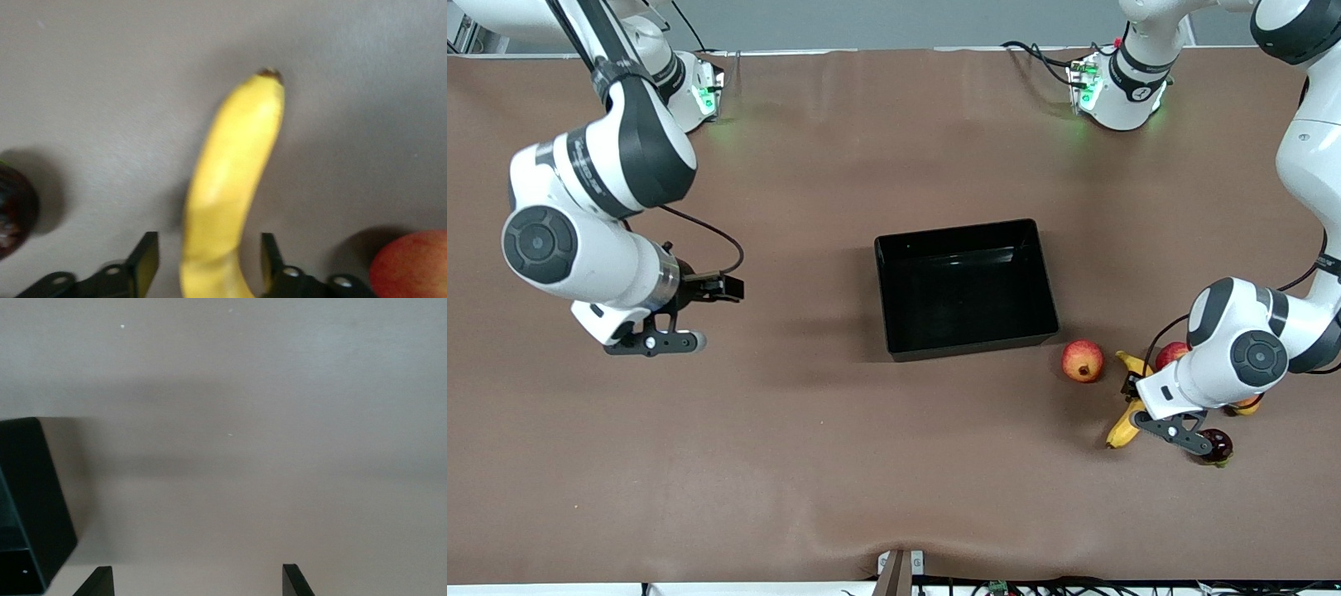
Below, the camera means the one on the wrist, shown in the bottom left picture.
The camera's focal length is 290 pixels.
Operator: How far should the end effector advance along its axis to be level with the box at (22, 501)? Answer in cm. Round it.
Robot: Something like 20 cm.
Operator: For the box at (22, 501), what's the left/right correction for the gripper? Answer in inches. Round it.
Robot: Roughly 9 in left for the box at (22, 501).
